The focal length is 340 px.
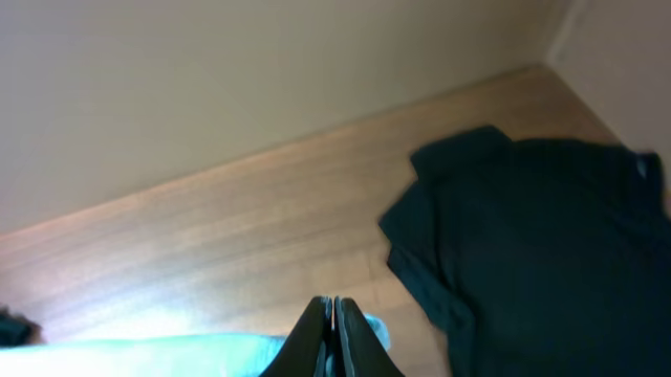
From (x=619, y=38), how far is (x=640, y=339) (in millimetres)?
464

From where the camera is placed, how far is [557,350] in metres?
0.449

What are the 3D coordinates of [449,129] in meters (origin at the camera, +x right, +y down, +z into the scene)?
(0.232, -0.115, 0.673)

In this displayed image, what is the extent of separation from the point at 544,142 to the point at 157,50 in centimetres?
66.7

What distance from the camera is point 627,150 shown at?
0.576 metres

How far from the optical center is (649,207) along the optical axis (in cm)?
51.9

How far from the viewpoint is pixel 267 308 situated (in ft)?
1.824

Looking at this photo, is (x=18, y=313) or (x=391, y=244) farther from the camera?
(x=18, y=313)

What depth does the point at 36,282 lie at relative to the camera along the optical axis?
2.210 ft

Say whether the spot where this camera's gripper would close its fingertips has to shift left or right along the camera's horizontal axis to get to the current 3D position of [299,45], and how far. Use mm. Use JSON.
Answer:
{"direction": "left", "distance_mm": 53}

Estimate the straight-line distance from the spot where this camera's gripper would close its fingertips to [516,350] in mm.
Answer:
477

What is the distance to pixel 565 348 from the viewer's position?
44.8 centimetres

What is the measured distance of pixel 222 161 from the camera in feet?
2.408

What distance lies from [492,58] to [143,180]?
0.764 meters

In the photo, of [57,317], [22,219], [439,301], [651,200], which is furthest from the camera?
[22,219]

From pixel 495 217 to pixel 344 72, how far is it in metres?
0.362

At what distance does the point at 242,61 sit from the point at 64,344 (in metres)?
0.574

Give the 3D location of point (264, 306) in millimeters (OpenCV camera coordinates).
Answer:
(-111, 196, 558)

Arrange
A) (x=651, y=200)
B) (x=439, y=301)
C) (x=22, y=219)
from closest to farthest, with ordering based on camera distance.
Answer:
(x=439, y=301), (x=651, y=200), (x=22, y=219)

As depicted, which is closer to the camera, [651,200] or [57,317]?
[651,200]

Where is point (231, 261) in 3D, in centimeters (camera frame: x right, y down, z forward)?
(-18.3, 13.4, 61.4)

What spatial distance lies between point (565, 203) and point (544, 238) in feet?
0.246

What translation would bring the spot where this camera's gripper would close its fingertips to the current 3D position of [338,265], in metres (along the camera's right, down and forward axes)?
(0.010, 0.096, 0.476)

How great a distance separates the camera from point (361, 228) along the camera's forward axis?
59.9 centimetres

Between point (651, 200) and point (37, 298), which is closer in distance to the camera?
point (651, 200)

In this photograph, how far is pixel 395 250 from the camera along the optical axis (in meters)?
0.552

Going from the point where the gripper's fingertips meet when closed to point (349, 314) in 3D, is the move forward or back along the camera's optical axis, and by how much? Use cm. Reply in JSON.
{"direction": "back", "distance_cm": 1.7}
